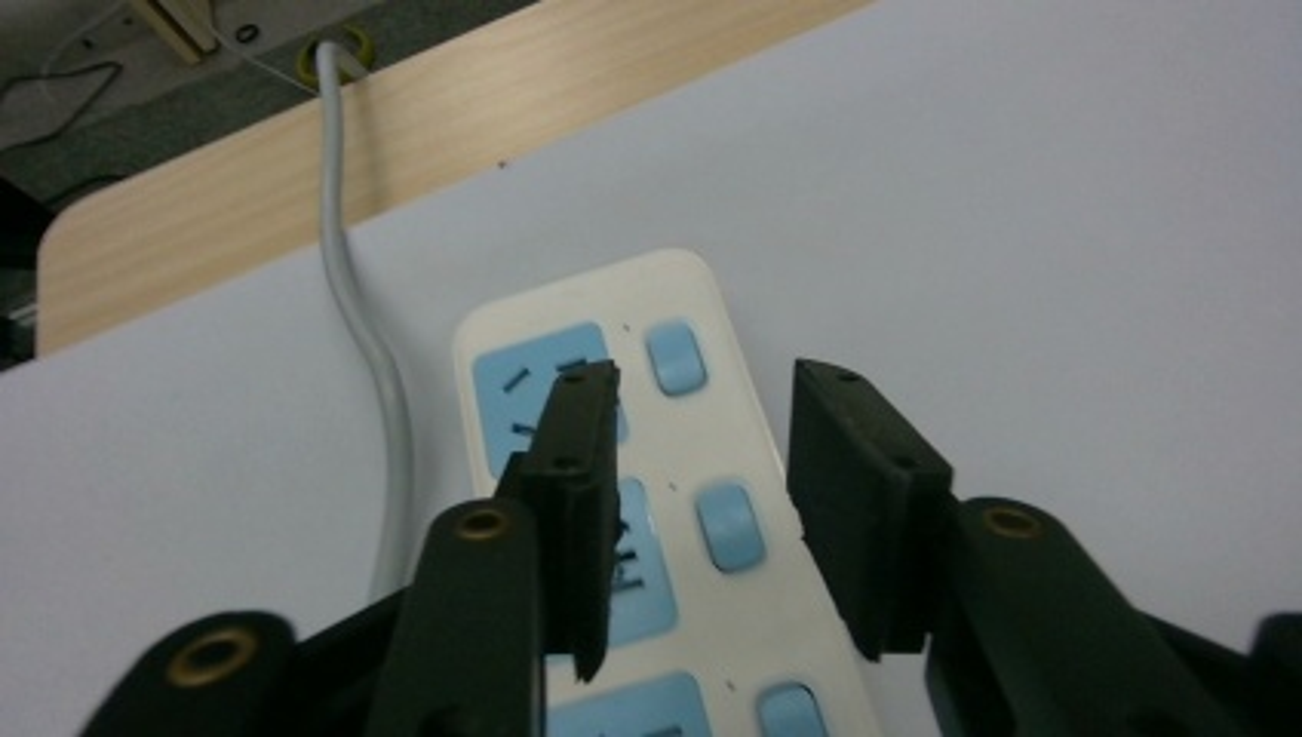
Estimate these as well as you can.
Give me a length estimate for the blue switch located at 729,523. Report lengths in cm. That's around 1.9 cm.
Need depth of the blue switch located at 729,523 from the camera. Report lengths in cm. Approximately 14.4 cm.
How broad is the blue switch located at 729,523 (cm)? Close to 1.1 cm.
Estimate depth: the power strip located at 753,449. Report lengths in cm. Roughly 15.2 cm from the viewpoint.
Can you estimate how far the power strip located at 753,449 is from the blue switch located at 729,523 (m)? My estimate is 0.018 m.
